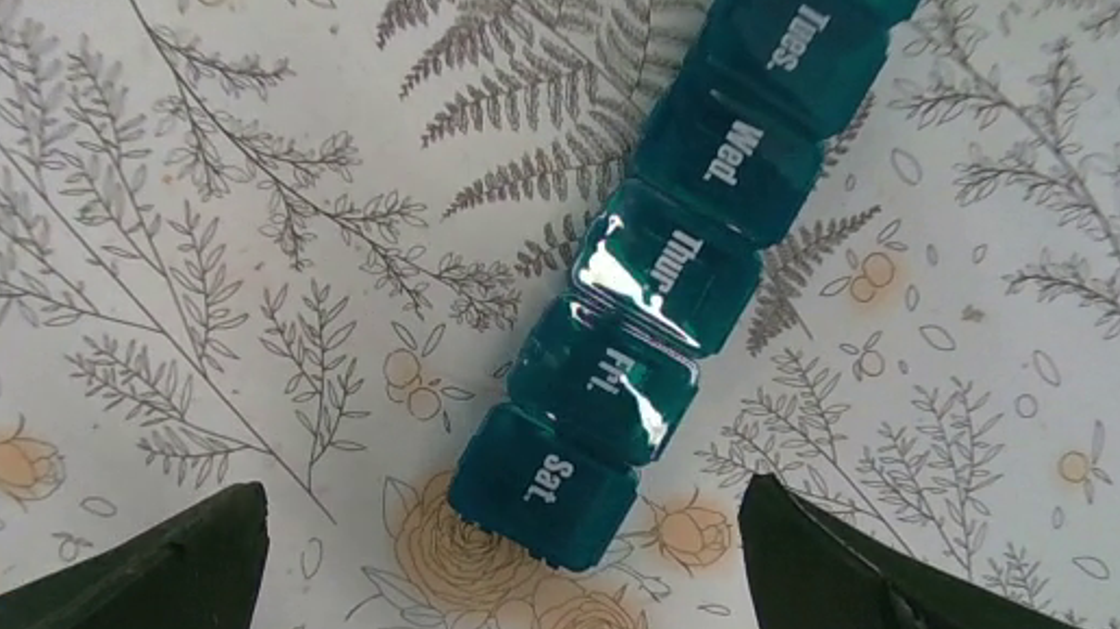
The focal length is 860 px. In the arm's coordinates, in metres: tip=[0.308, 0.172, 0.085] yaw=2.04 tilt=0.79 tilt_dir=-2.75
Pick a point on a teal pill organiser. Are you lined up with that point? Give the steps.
Teal pill organiser: pixel (590, 373)
Spot straight below the gripper: (492, 458)
Offset right in the picture: about 0.022 m
Offset up in the picture: about 0.019 m
Picture right, in the arm's axes = (cos(yaw), sin(yaw)) = (cos(2.04), sin(2.04)) = (-0.452, 0.892)
Picture up, in the arm's axes = (-sin(yaw), cos(yaw)) = (-0.892, -0.452)
Move = offset right * picture right + offset up * picture up = 0.022 * (-0.452, 0.892) + 0.019 * (-0.892, -0.452) = (-0.027, 0.011) m
Goal = tip + move = (0.308, 0.172) + (-0.027, 0.011) = (0.281, 0.183) m
Length of the move = sqrt((-0.027)^2 + 0.011^2) = 0.029 m
Lined up (within 0.02 m)? 0.029 >= 0.02, so no
